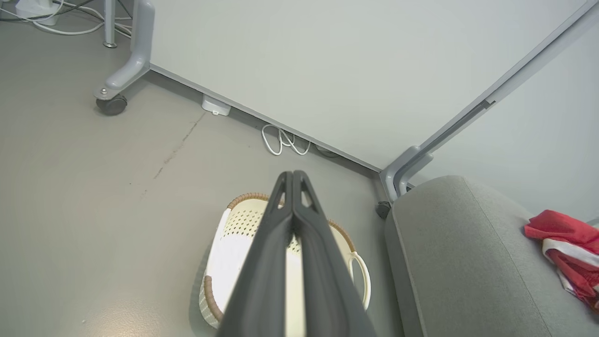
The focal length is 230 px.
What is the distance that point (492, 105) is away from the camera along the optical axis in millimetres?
727

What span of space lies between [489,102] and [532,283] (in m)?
0.567

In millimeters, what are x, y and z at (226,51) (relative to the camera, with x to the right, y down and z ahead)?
(-207, -312, 642)

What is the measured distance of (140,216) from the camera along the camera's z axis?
47.0 centimetres

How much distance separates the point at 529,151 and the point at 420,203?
583 mm

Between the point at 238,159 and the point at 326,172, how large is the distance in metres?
0.352

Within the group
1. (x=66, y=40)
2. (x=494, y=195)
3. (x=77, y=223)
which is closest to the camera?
(x=77, y=223)

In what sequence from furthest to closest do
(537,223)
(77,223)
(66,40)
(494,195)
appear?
(66,40), (494,195), (537,223), (77,223)

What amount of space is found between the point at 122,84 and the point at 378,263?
34.99 inches

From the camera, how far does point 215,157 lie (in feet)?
2.181

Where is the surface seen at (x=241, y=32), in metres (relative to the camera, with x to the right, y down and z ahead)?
(-0.157, -0.345, 0.608)

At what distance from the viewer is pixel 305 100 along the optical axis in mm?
742

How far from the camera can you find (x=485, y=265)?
0.439 metres

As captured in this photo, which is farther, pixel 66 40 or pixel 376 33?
pixel 66 40

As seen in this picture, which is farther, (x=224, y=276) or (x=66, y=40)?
(x=66, y=40)

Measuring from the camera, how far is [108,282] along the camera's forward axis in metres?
0.376

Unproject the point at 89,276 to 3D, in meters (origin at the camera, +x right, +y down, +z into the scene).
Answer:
(-0.358, 0.196, 0.369)

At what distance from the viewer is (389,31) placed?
23.40 inches

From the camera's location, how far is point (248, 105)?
761mm

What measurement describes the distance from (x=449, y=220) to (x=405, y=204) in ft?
0.495

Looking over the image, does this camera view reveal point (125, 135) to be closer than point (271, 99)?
Yes

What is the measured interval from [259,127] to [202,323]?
2.036 ft

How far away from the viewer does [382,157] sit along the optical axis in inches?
35.54
